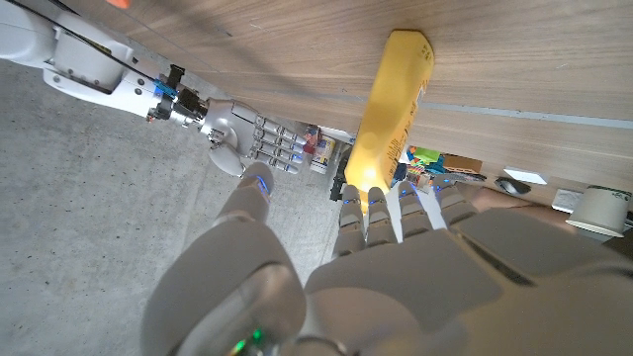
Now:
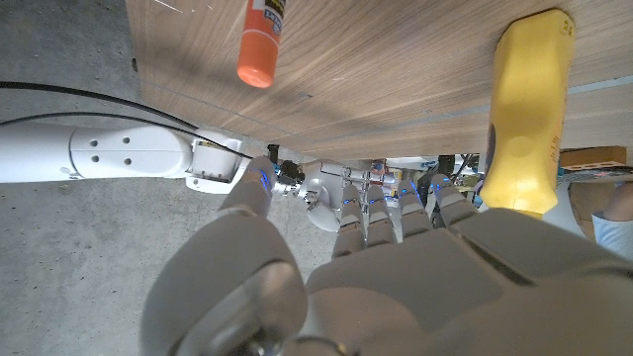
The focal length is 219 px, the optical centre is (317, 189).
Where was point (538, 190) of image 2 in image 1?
[375, 179]
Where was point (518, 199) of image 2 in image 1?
[365, 183]
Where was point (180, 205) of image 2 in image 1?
[58, 120]
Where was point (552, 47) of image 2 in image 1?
[409, 65]
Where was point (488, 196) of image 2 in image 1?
[347, 175]
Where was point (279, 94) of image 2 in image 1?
[194, 19]
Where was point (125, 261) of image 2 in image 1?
out of view
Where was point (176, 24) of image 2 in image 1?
out of view
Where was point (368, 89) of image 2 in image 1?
[287, 48]
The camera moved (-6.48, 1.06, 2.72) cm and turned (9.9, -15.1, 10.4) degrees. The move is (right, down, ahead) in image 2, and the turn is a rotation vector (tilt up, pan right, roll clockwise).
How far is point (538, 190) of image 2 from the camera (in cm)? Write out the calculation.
Same point in image 1: (375, 179)
Lens distortion: small
Corrected for the turn = (375, 179) rotated by (-9.9, 15.1, -10.4) degrees = (444, 201)
Disparity in x = 444 − 538 = -94 px
Pixels from centre = 444 − 317 = 127 px
Depth = (focal length × move right − pixels from centre × move ahead) ÷ disparity = (219 × (-6.48) − 127 × 2.72) ÷ (-94) = (-1419.12 − 345.44) ÷ (-94) = -1764.56 ÷ (-94) = 18.8 cm
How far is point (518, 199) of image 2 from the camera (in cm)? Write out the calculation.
Same point in image 1: (365, 183)
Lens distortion: small
Corrected for the turn = (365, 183) rotated by (-9.9, 15.1, -10.4) degrees = (433, 207)
Disparity in x = 433 − 518 = -85 px
Pixels from centre = 433 − 317 = 116 px
Depth = (focal length × move right − pixels from centre × move ahead) ÷ disparity = (219 × (-6.48) − 116 × 2.72) ÷ (-85) = (-1419.12 − 315.52) ÷ (-85) = -1734.64 ÷ (-85) = 20.4 cm
